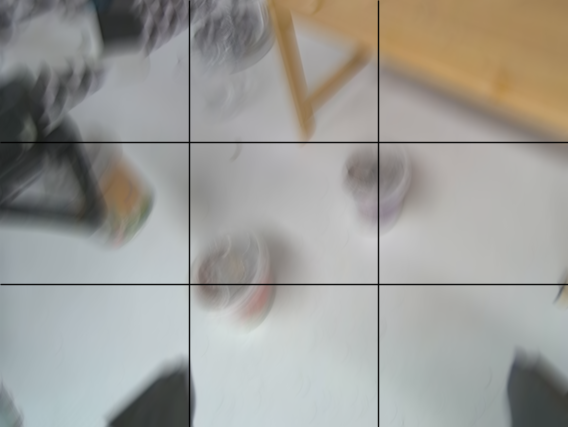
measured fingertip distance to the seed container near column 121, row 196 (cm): 27.4
